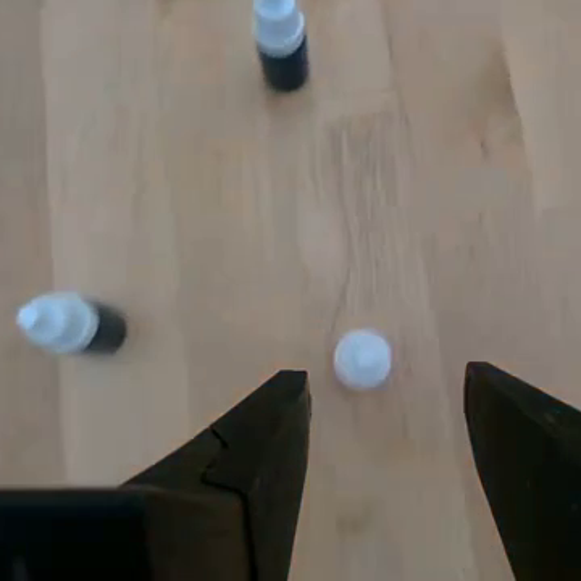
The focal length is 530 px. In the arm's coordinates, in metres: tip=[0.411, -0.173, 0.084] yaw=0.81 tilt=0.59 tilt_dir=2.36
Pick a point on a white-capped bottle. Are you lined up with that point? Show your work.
White-capped bottle: at (363, 359)
Spot straight below the gripper: (366, 398)
Offset right in the picture ≈ -0.003 m
Offset up in the picture ≈ 0.011 m
Picture right, in the arm's axes = (cos(yaw), sin(yaw)) = (cos(0.81), sin(0.81)) = (0.689, 0.724)
Picture up, in the arm's axes = (-sin(yaw), cos(yaw)) = (-0.724, 0.689)
Move = offset right · picture right + offset up · picture up = -0.003 · (0.689, 0.724) + 0.011 · (-0.724, 0.689) = (-0.010, 0.005) m
Target = tip + move = (0.411, -0.173) + (-0.010, 0.005) = (0.401, -0.168) m
Length of the move = √((-0.010)² + 0.005²) = 0.011 m
Lined up (within 0.02 m)? 0.011 < 0.02, so yes
